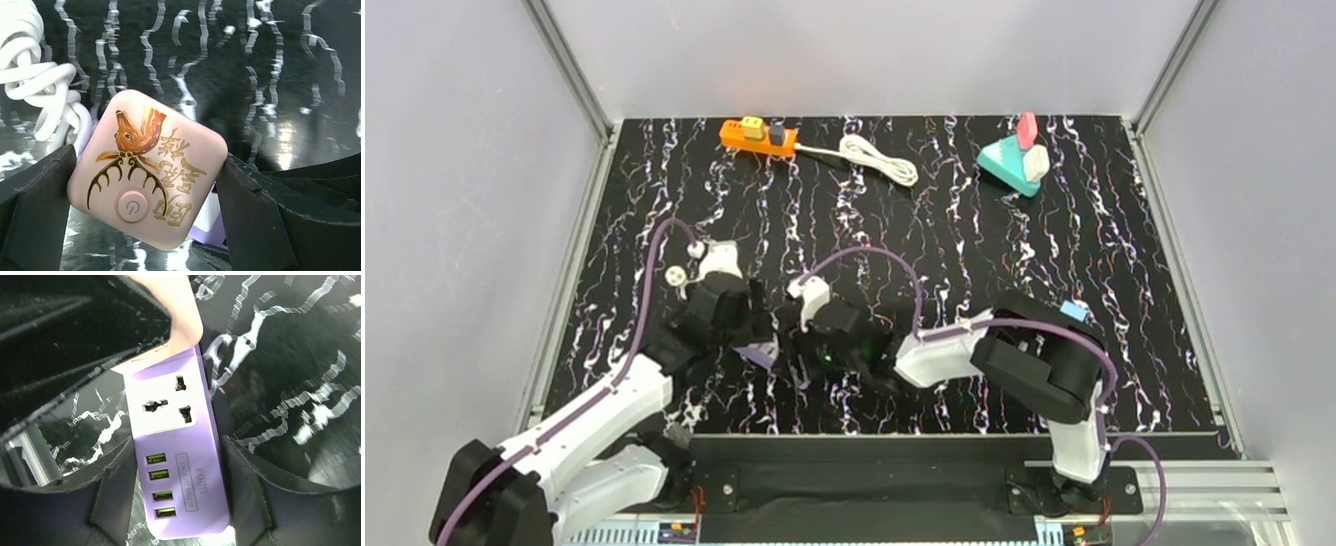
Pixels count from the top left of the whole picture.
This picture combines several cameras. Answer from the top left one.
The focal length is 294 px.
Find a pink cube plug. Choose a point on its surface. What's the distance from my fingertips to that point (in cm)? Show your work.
Where the fingertips would meet: at (147, 159), depth ≈ 14.9 cm
Pink cube plug: at (149, 163), depth ≈ 12.0 cm
Ahead = object depth - fingertip depth = 12.0 - 14.9 = -2.9 cm
Right of the fingertips ≈ 0.1 cm
Down from the fingertips ≈ -0.2 cm
Distance = sqrt(ahead^2 + right^2 + down^2) = sqrt((-2.9)^2 + 0.1^2 + (-0.2)^2) = 2.9 cm
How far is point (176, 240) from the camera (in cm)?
12.3
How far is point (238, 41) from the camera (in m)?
0.23
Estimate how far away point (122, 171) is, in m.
0.12
